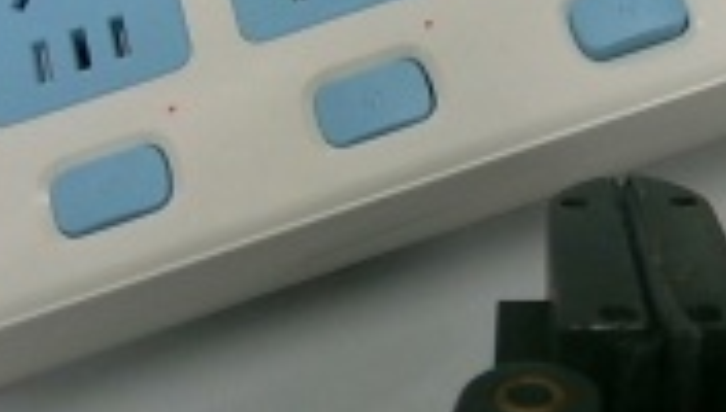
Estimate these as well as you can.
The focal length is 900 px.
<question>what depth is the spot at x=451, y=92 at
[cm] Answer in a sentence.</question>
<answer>The camera is 14.0 centimeters from the spot at x=451, y=92.</answer>
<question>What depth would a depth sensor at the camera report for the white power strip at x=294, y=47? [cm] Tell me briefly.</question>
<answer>14.7 centimeters, roughly.</answer>
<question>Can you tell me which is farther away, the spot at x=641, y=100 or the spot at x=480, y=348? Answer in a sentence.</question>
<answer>The spot at x=480, y=348, it's more distant.</answer>
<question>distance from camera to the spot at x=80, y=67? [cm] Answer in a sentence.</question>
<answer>That's 15.4 centimeters.</answer>
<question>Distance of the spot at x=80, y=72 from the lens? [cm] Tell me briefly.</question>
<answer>Roughly 15.4 centimeters from the viewpoint.</answer>
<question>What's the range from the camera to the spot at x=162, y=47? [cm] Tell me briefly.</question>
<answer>Maybe 15.2 centimeters.</answer>
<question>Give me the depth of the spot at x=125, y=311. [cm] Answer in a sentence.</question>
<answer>I'd estimate 15.1 centimeters.</answer>
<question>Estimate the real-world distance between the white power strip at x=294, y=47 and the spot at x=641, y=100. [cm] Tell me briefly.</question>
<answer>~5.6 centimeters</answer>
